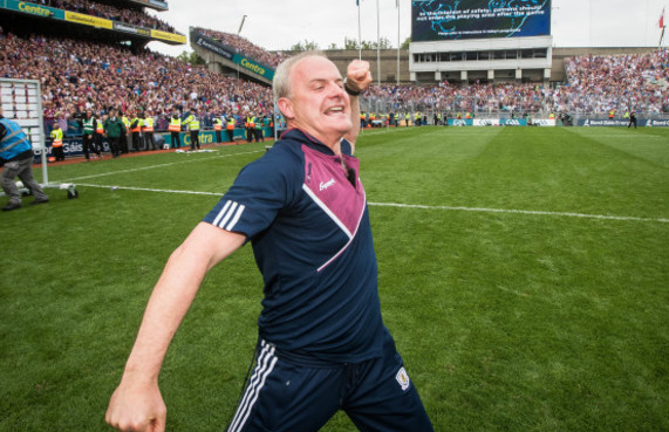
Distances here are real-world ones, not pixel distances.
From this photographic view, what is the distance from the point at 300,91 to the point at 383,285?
3.52 metres

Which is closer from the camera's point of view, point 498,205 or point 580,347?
point 580,347

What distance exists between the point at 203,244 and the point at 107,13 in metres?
43.7

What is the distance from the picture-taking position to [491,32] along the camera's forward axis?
6284 centimetres

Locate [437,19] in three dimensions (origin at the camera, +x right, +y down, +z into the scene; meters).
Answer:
(14.80, -28.32, 64.65)

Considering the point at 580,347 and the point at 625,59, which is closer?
the point at 580,347

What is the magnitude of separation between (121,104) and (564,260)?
29.1 metres

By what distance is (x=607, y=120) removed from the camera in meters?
44.9

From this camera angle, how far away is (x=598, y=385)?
3.27 metres

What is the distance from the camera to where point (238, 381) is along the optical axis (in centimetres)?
337

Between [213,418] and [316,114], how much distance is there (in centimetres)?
222

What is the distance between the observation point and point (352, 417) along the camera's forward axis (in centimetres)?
187

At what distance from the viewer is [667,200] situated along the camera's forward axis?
9.10 m

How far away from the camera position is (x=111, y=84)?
3047 cm

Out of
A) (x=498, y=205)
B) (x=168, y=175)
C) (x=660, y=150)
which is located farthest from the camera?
(x=660, y=150)

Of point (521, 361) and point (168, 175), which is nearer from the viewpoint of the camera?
point (521, 361)

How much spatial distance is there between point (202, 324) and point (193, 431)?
143cm

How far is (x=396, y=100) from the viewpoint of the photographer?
60.9 metres

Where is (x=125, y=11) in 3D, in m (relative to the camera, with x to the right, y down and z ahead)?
(-18.83, -18.51, 39.91)

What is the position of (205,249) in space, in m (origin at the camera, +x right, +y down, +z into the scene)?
(-0.39, 0.10, 1.34)

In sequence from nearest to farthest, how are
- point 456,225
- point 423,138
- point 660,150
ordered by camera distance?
point 456,225 → point 660,150 → point 423,138

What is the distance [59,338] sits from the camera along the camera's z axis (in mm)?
3971

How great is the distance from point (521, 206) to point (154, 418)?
8672mm
